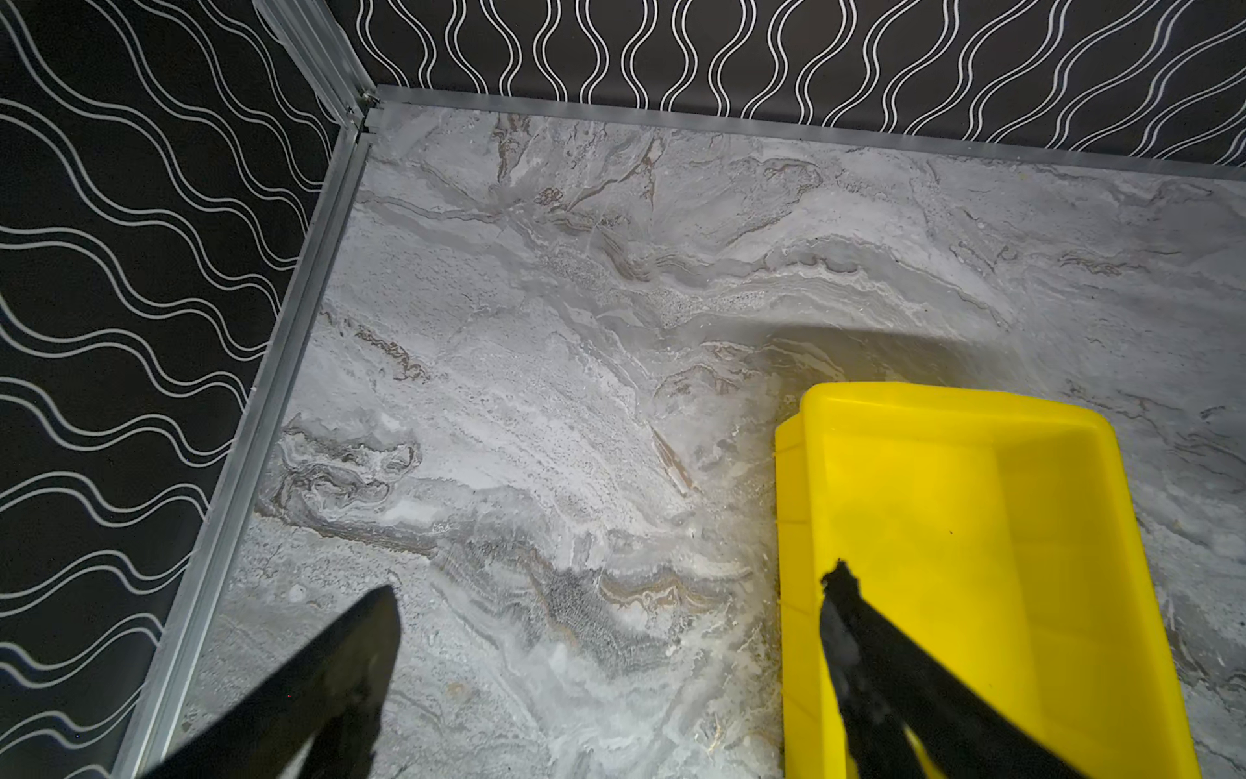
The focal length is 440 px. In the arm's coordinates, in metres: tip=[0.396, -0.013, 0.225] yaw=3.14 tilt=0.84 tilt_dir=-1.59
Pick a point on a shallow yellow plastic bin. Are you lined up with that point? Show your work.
Shallow yellow plastic bin: pixel (962, 491)
Where the gripper would land, going straight down: (613, 574)
Gap right in the picture ≈ 0.251 m
Gap up in the picture ≈ 0.049 m
Picture right, in the arm's axes = (cos(yaw), sin(yaw)) = (cos(3.14), sin(3.14)) = (-1.000, 0.002)
Picture up, in the arm's axes = (-sin(yaw), cos(yaw)) = (-0.002, -1.000)
Move = gap right × picture right + gap up × picture up = 0.251 × (-1.000, 0.002) + 0.049 × (-0.002, -1.000) = (-0.251, -0.048) m
Goal = tip + move = (0.396, -0.013) + (-0.251, -0.048) = (0.145, -0.061) m
Length of the move = √((-0.251)² + (-0.048)²) = 0.256 m
Lined up (within 0.02 m)? 0.256 ≥ 0.02, so no
